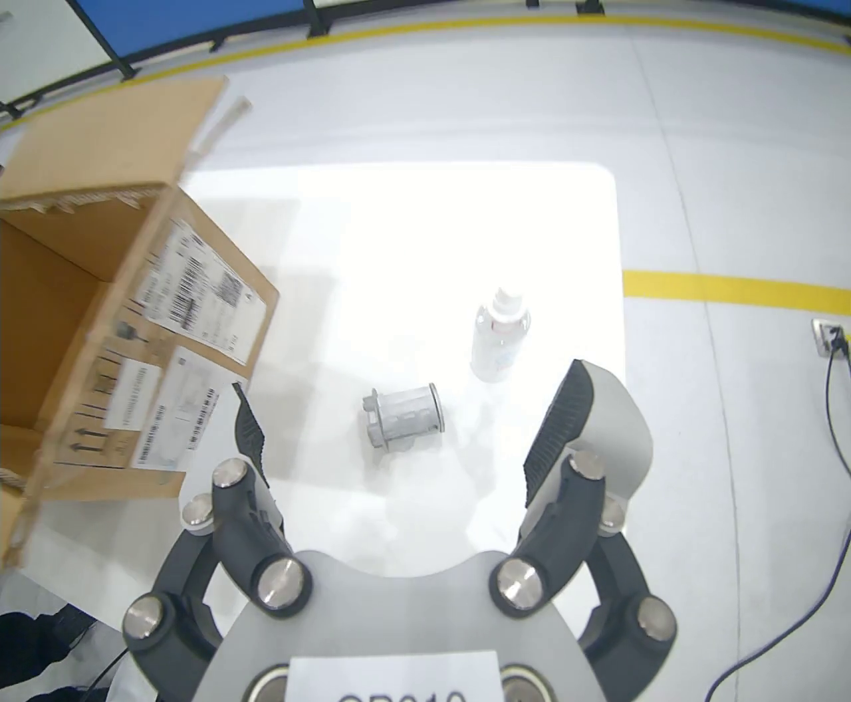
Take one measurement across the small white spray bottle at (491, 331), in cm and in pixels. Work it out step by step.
Physical span ≈ 3.6 cm
Opposite edges: (474, 326), (522, 342)
Apparent span = √((522 - 474)² + (342 - 326)²) = 51 px
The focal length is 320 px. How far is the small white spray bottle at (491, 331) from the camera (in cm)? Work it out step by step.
Distance = focal length × physical span / apparent span = 320 × 3.6 / 51 = 22.6 cm
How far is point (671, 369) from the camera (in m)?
0.882
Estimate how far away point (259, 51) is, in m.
1.797
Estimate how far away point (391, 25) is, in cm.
167.0
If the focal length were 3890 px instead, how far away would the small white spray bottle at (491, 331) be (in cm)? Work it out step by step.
Distance = focal length × physical span / apparent span = 3890 × 3.6 / 51 = 274.6 cm
